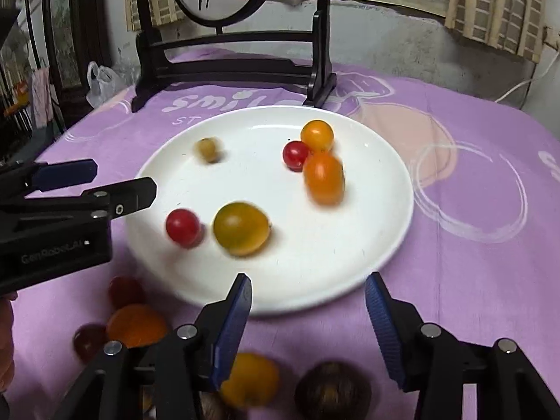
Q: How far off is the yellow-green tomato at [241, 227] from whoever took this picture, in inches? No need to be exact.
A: 7 inches or so.
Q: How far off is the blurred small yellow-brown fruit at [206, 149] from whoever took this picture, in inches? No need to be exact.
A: 10 inches or so.
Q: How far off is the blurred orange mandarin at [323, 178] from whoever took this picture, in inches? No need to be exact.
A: 9 inches or so.
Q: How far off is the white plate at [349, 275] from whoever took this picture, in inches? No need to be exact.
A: 7 inches or so.
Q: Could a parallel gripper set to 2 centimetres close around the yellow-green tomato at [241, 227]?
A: no
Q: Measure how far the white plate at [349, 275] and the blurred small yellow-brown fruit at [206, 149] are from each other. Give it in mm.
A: It comes to 196 millimetres.
